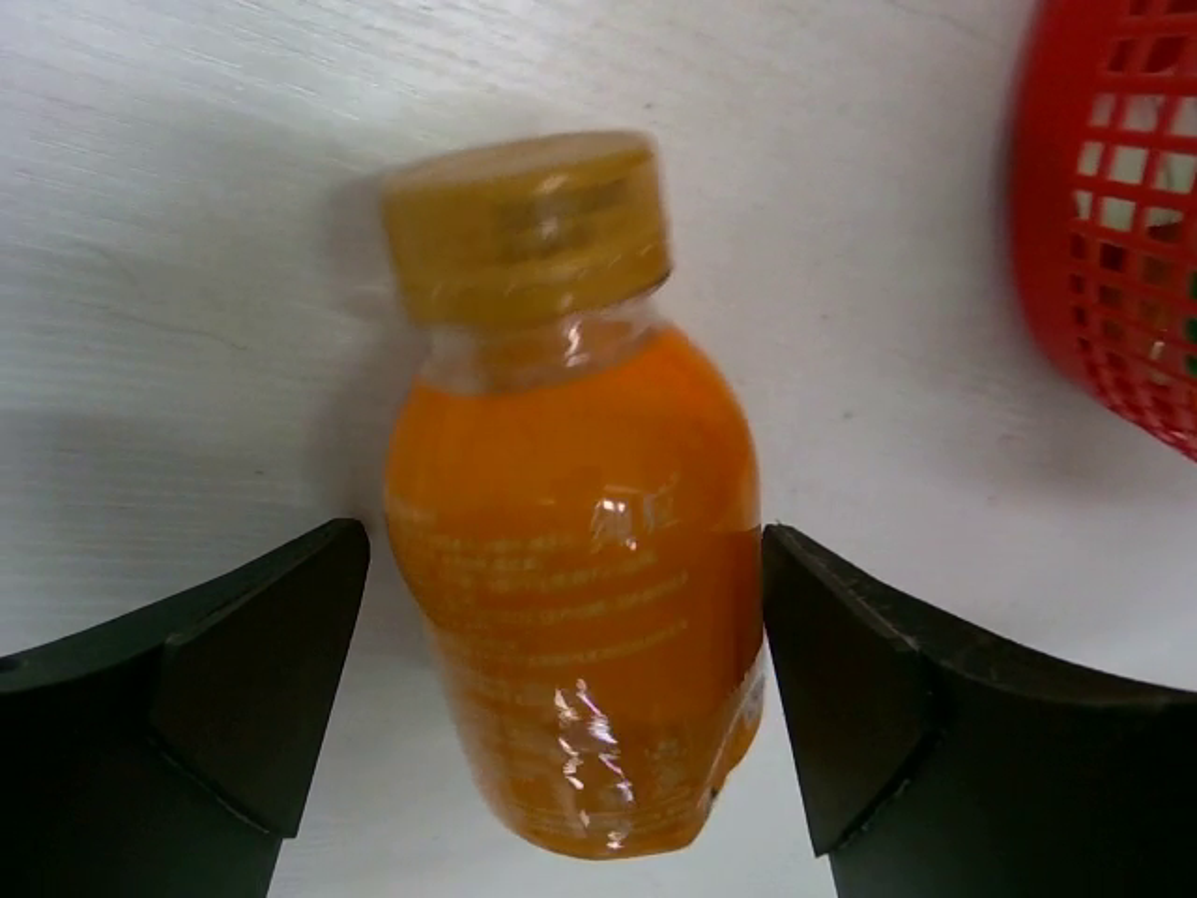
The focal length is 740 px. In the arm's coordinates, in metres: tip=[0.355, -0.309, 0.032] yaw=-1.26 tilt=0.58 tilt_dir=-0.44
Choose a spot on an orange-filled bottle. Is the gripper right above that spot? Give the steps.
Orange-filled bottle: at (575, 504)
Where the gripper would land: (558, 538)
Error right in the image ≈ -0.010 m, ignoring height (the point only appears right of the landing spot because of the viewpoint)
Error up in the image ≈ 0.027 m
Image right, in the arm's axes = (cos(yaw), sin(yaw)) = (cos(-1.26), sin(-1.26)) = (0.306, -0.952)
Image up, in the arm's axes = (-sin(yaw), cos(yaw)) = (0.952, 0.306)
Move = error right * image right + error up * image up = -0.010 * (0.306, -0.952) + 0.027 * (0.952, 0.306) = (0.023, 0.018) m
New position = tip + move = (0.355, -0.309) + (0.023, 0.018) = (0.378, -0.291) m
Length of the move = sqrt(0.023^2 + 0.018^2) = 0.029 m
Lined up (within 0.02 m)? 0.029 >= 0.02, so no
